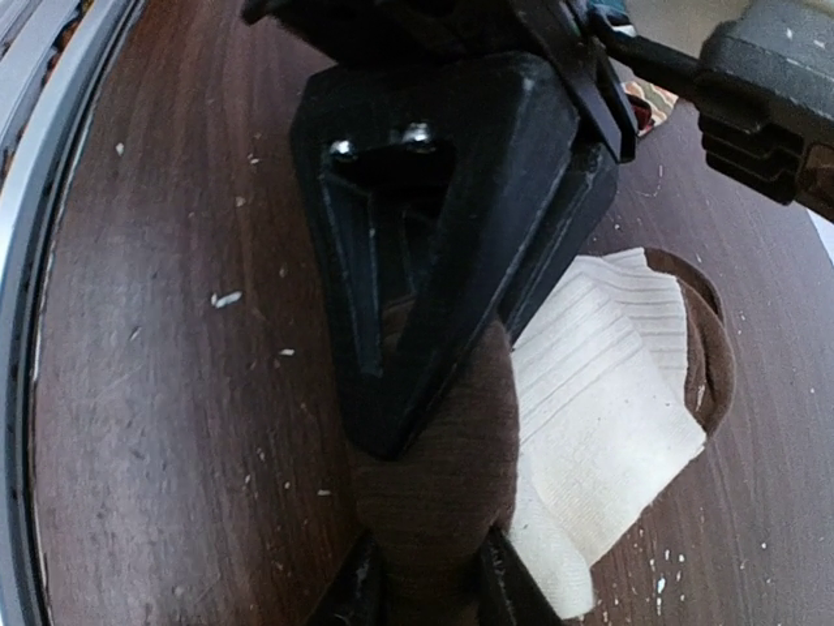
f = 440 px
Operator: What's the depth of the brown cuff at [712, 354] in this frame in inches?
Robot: 6.6
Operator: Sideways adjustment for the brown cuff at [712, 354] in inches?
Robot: right: 5.0
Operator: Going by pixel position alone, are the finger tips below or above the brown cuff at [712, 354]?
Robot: below
